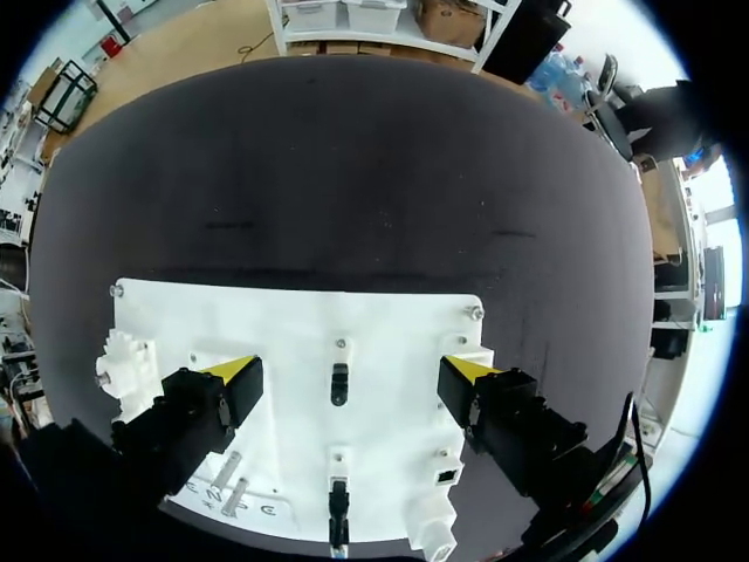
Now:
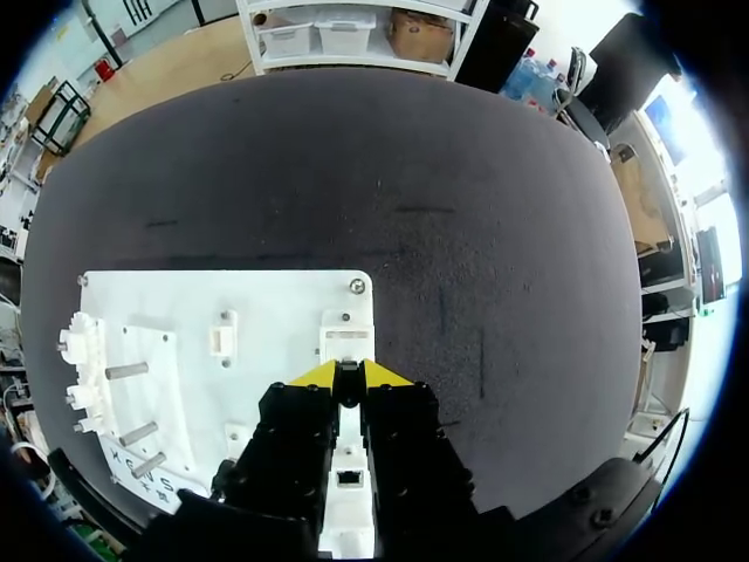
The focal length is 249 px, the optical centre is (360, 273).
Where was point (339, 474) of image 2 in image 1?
[440, 474]
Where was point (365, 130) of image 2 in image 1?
[463, 144]
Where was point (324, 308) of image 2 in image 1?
[444, 332]
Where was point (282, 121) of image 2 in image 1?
[376, 118]
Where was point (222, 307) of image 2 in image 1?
[336, 333]
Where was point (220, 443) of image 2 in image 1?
[320, 464]
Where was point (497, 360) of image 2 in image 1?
[554, 366]
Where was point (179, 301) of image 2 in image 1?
[273, 325]
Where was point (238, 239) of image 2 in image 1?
[344, 255]
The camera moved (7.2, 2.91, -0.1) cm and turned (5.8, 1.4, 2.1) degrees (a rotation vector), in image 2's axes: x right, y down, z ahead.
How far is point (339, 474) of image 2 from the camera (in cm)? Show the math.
Match in image 1: (440, 474)
Lens distortion: too large to triangulate
Estimated depth ≈ 11.3 cm
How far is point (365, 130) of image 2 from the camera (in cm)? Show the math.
Match in image 1: (463, 144)
Lens distortion: too large to triangulate
Estimated depth ≈ 18.3 cm
